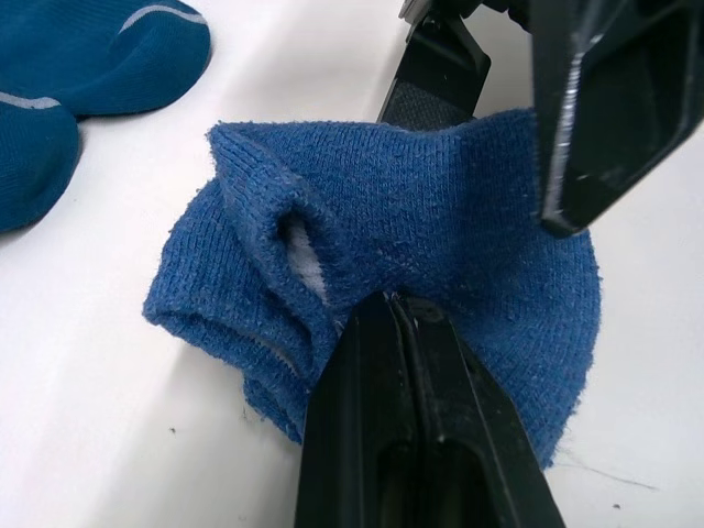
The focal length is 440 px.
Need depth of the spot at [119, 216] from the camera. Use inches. Roughly 5.6 inches.
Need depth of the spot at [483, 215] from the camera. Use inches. Roughly 3.4 inches.
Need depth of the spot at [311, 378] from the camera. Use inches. Roughly 3.5 inches.
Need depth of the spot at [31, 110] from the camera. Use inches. Roughly 6.0 inches.
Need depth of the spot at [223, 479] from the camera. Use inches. Roughly 3.8 inches.
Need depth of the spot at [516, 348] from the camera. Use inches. Roughly 3.3 inches.
